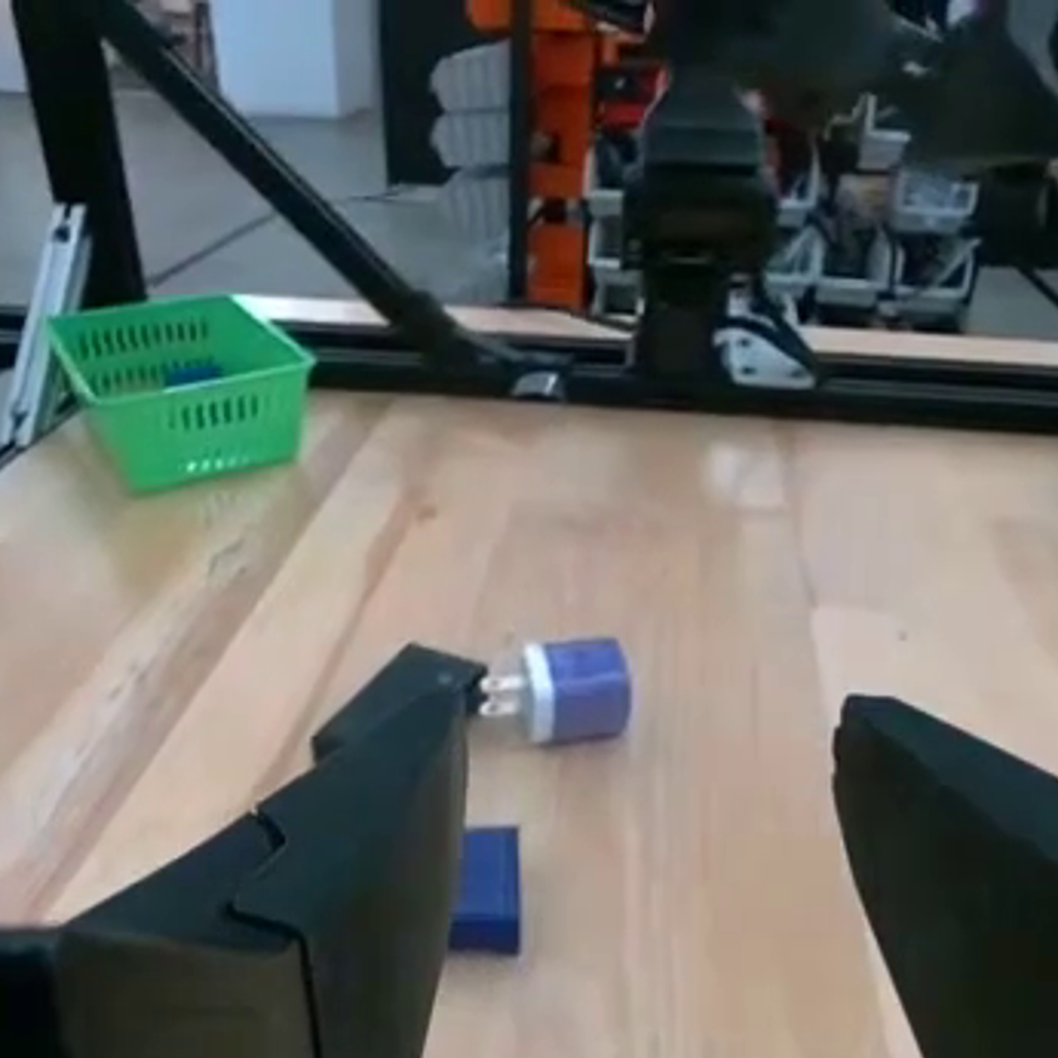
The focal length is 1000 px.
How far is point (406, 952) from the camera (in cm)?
8.0
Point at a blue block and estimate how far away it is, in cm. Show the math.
Pixel: (489, 872)
Endpoints: (484, 829), (484, 952)
Size in the image = 952 − 829 = 123 px
Physical size ≈ 3.4 cm
Distance = focal length × physical size ÷ size in the image = 1000 × 3.4 ÷ 123 = 27.6 cm
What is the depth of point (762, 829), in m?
0.317
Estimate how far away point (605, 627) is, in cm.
41.2
